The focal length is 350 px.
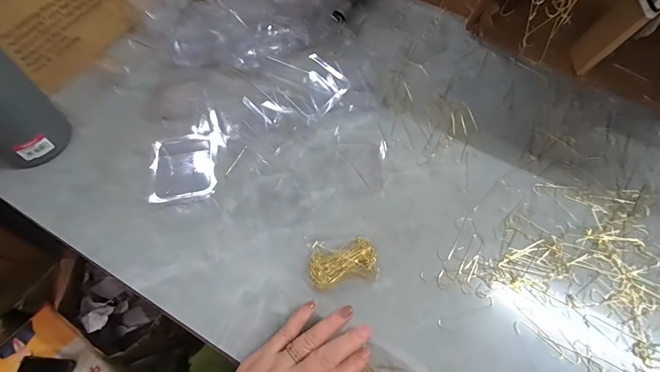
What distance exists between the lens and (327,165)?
0.432 metres

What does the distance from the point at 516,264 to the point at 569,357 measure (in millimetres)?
94

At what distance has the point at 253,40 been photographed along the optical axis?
0.524 m

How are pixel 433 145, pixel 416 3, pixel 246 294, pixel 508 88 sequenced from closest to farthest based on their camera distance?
pixel 246 294
pixel 433 145
pixel 508 88
pixel 416 3

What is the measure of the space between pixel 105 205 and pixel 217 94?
7.57 inches

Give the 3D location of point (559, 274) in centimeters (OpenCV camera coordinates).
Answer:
(24.6, 9.4, 37.8)

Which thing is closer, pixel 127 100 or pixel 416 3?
pixel 127 100

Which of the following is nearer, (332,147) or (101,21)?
(332,147)

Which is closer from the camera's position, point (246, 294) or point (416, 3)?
point (246, 294)

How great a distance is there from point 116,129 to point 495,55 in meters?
0.560

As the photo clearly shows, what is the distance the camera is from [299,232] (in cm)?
38.9

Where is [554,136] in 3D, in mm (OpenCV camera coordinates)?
(301, -67, 471)

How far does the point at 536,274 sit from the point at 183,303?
369mm

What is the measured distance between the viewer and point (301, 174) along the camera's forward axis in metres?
0.425

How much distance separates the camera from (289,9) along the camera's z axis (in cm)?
52.3

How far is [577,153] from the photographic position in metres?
0.461

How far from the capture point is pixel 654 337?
353 millimetres

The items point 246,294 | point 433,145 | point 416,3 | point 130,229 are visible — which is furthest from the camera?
point 416,3

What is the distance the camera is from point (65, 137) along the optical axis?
0.438m

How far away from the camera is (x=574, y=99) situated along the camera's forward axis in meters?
0.510

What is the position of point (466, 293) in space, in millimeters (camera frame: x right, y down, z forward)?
(142, 112, 366)

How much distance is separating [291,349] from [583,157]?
17.01 inches

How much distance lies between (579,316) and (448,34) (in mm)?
432
